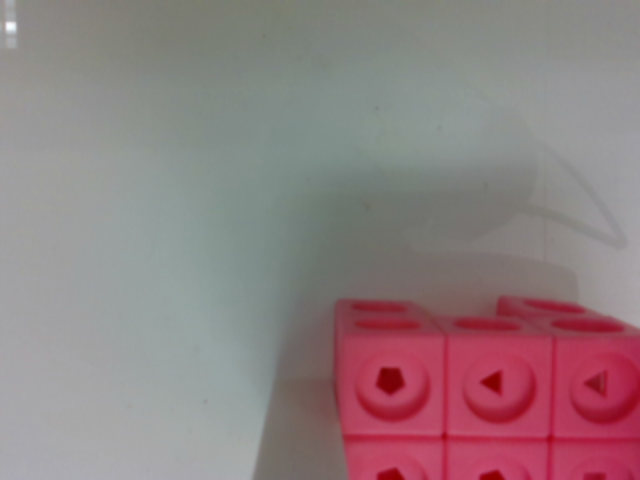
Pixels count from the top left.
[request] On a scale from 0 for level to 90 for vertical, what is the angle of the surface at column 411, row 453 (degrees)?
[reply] 3
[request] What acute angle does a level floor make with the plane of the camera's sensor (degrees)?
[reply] 5
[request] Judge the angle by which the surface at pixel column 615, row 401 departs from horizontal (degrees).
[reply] 3
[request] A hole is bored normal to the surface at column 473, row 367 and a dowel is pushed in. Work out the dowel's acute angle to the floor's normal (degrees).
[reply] 6
